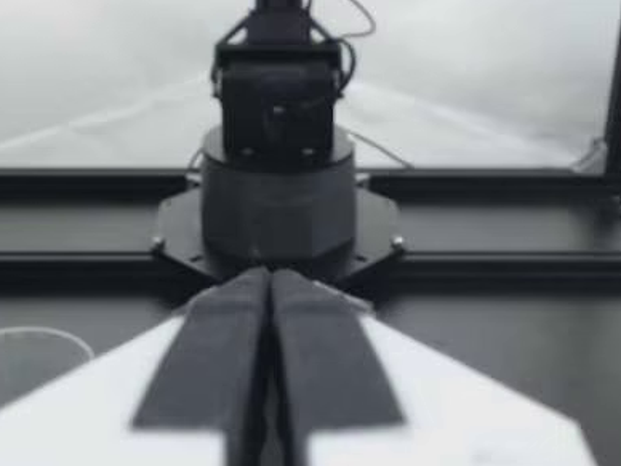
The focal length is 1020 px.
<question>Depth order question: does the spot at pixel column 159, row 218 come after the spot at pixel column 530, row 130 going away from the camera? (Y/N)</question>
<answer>N.</answer>
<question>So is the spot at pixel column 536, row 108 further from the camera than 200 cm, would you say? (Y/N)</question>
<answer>N.</answer>
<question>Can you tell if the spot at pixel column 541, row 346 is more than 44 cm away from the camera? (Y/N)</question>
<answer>Y.</answer>
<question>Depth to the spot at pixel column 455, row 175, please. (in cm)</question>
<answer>93.2 cm.</answer>
